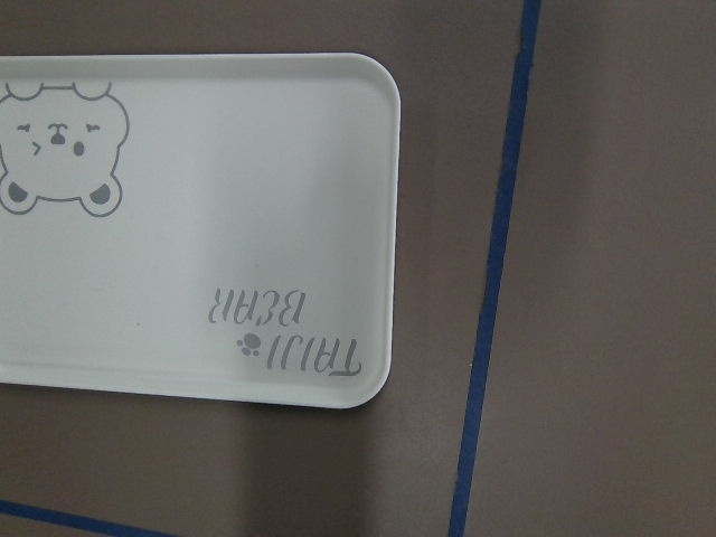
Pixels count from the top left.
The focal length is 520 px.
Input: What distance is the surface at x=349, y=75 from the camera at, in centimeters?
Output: Estimated at 32.8 cm.
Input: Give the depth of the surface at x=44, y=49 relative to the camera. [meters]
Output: That's 0.354 m.
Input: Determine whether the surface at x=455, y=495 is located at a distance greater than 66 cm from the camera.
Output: No
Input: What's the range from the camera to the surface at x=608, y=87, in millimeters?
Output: The camera is 314 mm from the surface at x=608, y=87.
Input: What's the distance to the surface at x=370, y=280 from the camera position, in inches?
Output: It's roughly 13.3 in from the lens.
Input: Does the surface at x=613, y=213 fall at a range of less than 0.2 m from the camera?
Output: No
